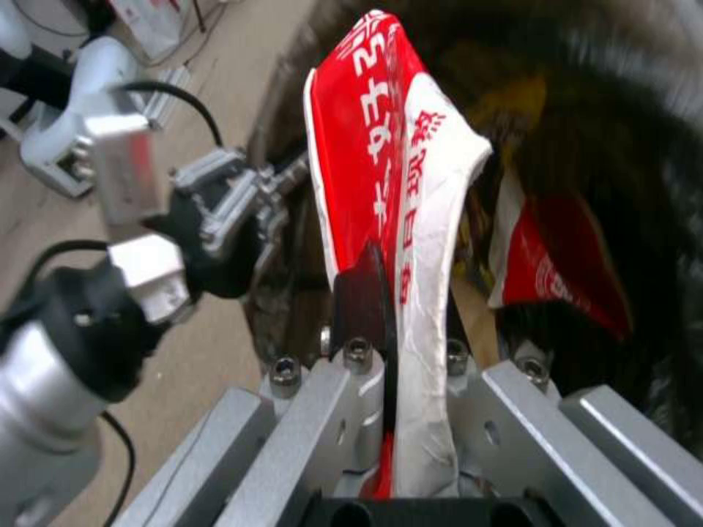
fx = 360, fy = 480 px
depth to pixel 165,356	94 cm
